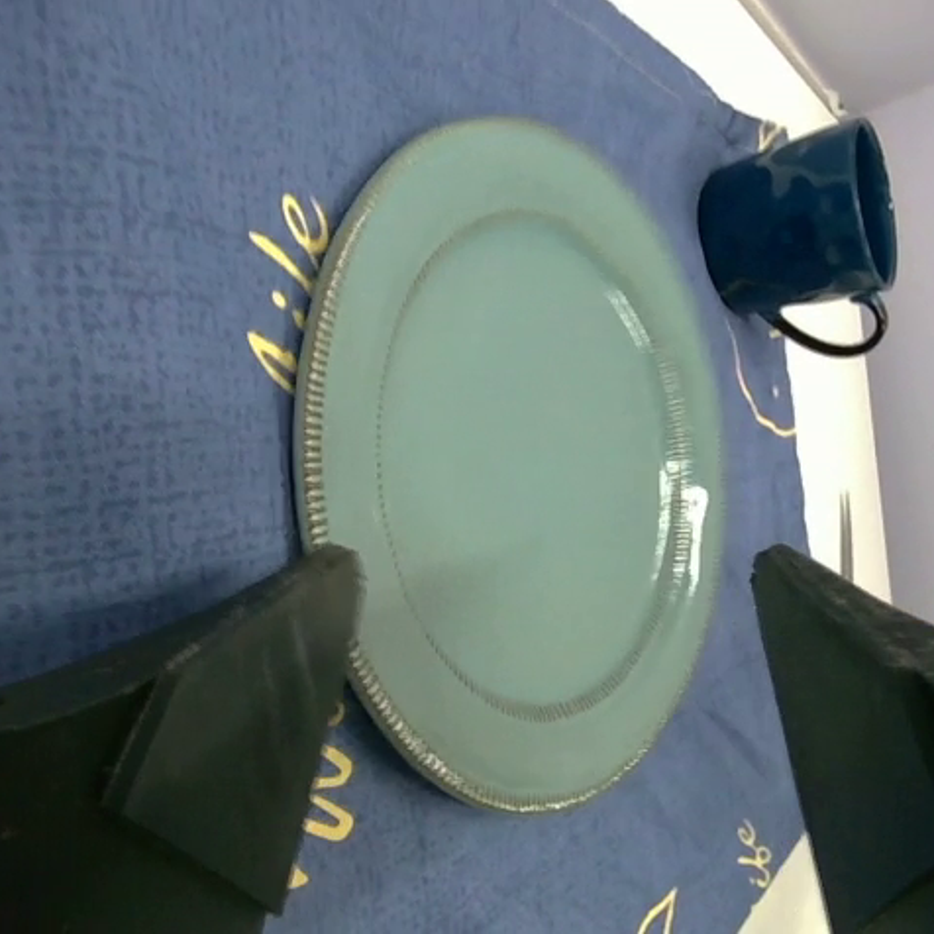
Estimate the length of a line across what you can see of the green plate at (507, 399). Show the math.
Real size ≈ 20.7 cm
Edge pixels: (490, 120), (527, 811)
Size in the image = √((527 - 490)² + (811 - 120)²) = 692 px
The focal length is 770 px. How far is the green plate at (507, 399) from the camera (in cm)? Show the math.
Depth = focal length × real size / size in the image = 770 × 20.7 / 692 = 23.0 cm
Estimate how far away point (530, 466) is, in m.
0.250
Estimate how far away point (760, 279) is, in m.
0.402
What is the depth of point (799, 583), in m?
0.124
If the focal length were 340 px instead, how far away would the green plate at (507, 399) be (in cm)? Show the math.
Depth = focal length × real size / size in the image = 340 × 20.7 / 692 = 10.2 cm
